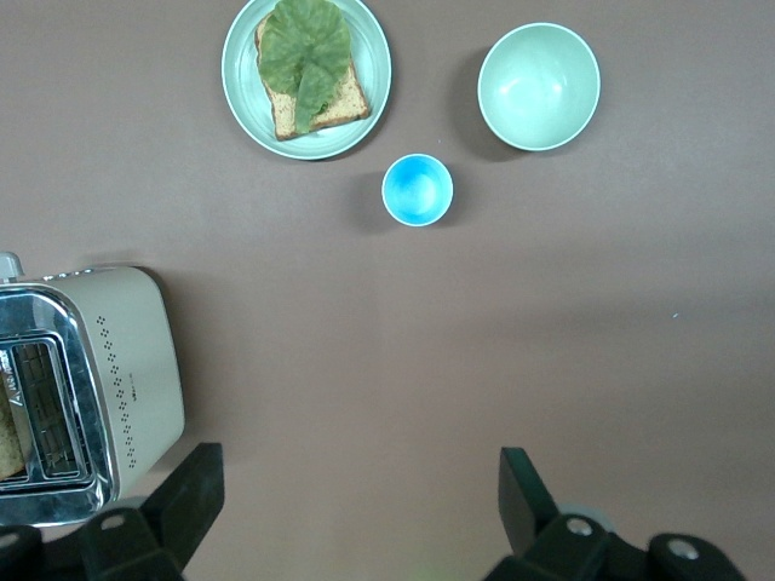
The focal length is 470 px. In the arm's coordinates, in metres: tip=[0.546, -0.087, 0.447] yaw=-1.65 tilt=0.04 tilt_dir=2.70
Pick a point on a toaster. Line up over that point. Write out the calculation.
Toaster: at (90, 378)
Spot straight below the gripper: (389, 298)
Error right in the picture ≈ -0.287 m
Error up in the picture ≈ -0.049 m
Picture right, in the arm's axes = (cos(yaw), sin(yaw)) = (cos(-1.65), sin(-1.65)) = (-0.079, -0.997)
Picture up, in the arm's axes = (-sin(yaw), cos(yaw)) = (0.997, -0.079)
Move = error right · picture right + error up · picture up = -0.287 · (-0.079, -0.997) + (-0.049) · (0.997, -0.079) = (-0.026, 0.290) m
Target = tip + move = (0.546, -0.087) + (-0.026, 0.290) = (0.520, 0.203) m
Length of the move = √((-0.026)² + 0.290²) = 0.291 m
Lined up to begin with (within 0.02 m)? 0.291 ≥ 0.02, so no
